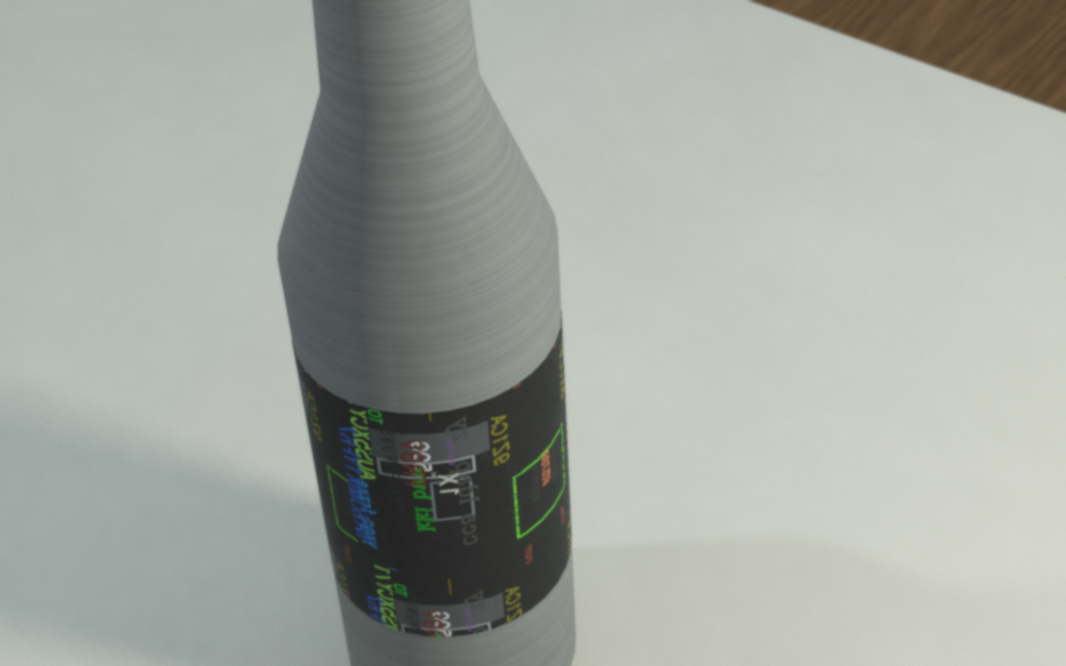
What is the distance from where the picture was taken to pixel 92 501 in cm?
53.0

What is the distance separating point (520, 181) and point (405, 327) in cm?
3.8

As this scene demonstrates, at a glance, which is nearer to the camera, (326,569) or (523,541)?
(523,541)

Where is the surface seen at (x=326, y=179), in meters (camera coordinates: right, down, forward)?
(-0.041, -0.030, 0.366)

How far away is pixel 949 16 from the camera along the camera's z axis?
6.172ft

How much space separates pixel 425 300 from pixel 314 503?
171 mm

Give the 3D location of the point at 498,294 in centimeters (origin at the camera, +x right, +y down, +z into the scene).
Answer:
(-0.7, -0.8, 37.5)

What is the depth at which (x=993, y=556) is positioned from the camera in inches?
19.71

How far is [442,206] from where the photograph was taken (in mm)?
363

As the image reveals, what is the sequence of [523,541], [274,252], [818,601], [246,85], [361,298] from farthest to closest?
[246,85] > [274,252] > [818,601] > [523,541] > [361,298]

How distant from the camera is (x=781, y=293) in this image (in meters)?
0.583

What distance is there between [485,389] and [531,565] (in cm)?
6.3

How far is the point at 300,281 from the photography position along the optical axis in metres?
0.380

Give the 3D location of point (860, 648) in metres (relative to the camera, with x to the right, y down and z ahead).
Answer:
(0.085, 0.082, 0.480)

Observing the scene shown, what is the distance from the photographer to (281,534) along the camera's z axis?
51.8 cm

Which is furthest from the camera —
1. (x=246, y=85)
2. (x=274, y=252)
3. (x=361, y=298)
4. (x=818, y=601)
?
(x=246, y=85)

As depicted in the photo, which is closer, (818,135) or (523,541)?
(523,541)

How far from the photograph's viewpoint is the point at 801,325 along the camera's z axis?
57.2cm

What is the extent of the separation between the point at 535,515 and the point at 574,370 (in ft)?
0.463

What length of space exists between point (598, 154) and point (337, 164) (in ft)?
0.938

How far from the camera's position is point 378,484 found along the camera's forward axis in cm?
40.5

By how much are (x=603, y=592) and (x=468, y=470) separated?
109mm

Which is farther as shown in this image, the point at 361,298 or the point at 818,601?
the point at 818,601
